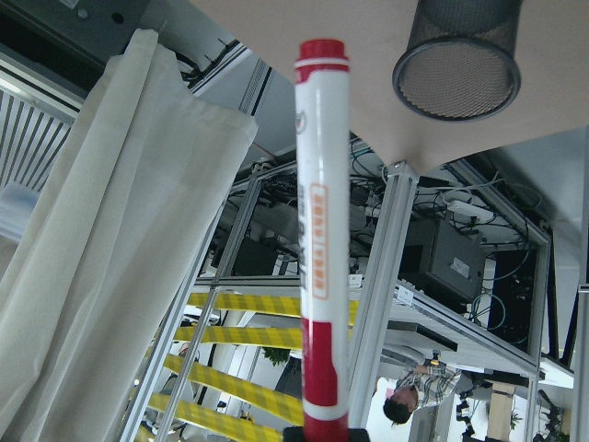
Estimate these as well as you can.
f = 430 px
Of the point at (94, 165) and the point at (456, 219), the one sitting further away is the point at (456, 219).
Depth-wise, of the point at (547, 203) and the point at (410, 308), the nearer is the point at (410, 308).
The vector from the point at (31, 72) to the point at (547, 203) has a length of 226 cm.
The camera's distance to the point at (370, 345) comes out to 52 cm.
